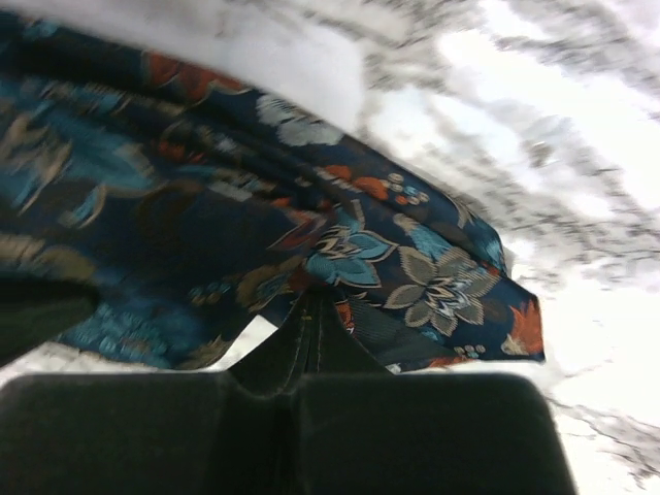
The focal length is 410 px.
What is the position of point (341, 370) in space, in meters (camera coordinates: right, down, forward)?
(0.002, 0.024, 0.081)

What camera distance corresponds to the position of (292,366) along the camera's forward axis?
0.271 ft

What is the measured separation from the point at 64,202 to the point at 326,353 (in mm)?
59

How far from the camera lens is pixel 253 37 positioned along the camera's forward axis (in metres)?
0.115

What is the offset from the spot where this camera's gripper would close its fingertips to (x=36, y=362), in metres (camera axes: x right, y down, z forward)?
(-0.134, 0.034, 0.041)

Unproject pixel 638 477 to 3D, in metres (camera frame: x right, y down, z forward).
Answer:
(0.137, 0.102, 0.179)

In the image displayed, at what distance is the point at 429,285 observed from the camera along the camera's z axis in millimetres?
128

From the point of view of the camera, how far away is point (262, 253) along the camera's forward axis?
0.332ft

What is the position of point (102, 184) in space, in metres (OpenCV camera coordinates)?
(-0.042, -0.012, 0.074)

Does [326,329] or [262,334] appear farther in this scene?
[262,334]

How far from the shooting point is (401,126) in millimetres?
121

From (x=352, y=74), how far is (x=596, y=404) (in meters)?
0.159

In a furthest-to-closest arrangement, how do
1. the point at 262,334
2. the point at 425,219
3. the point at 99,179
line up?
the point at 262,334
the point at 425,219
the point at 99,179

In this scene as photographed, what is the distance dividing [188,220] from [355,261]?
0.058 m

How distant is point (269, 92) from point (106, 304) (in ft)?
0.243

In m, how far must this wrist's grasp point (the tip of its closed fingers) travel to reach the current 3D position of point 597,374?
0.113

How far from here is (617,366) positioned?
0.153m

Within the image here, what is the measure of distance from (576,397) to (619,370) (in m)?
0.019

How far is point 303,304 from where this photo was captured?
132 millimetres

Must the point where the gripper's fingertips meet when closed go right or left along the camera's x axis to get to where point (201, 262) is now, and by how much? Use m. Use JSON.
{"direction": "left", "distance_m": 0.024}

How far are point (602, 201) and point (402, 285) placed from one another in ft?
0.221

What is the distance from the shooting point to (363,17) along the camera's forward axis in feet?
0.358

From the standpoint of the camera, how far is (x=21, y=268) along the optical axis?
0.244 feet

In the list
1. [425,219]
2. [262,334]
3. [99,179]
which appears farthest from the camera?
[262,334]

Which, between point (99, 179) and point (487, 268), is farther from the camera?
point (487, 268)

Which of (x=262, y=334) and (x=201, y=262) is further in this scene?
(x=262, y=334)

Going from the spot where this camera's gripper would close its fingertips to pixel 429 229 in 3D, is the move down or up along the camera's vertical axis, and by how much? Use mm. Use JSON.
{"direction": "up", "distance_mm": 26}
